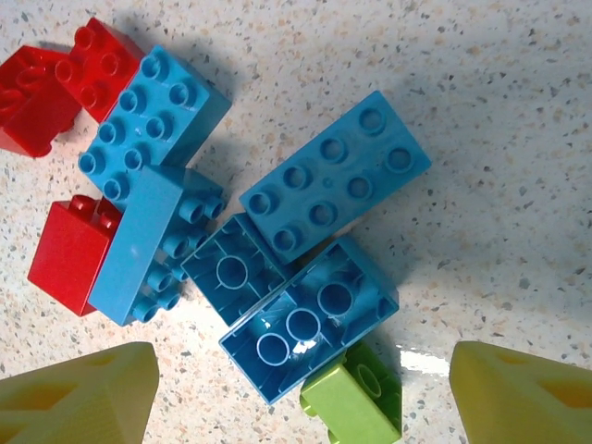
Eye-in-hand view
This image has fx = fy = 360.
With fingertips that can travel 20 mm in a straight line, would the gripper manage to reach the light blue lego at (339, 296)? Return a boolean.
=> False
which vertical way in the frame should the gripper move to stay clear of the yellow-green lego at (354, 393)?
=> Up
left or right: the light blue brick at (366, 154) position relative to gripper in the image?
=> Right
